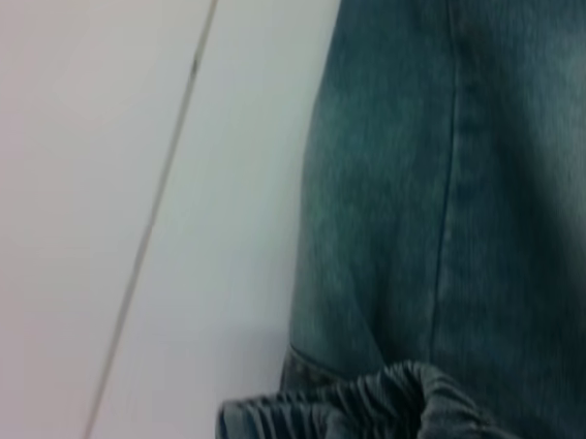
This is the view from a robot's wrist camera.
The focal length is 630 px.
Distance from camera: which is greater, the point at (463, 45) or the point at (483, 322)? the point at (463, 45)
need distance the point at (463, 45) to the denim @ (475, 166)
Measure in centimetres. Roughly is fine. about 6cm
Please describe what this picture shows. The picture shows a blurry close-up of a bluish-green denim garment with a visible seam and a gathered, ribbed-looking part at the bottom, lying on a pale surface crossed by a thin line.
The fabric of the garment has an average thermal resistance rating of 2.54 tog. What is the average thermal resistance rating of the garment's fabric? The average thermal resistance rating of the garment's fabric is 2.54 tog.
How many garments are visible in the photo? There is one garment visible.
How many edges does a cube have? A cube has twelve edges.
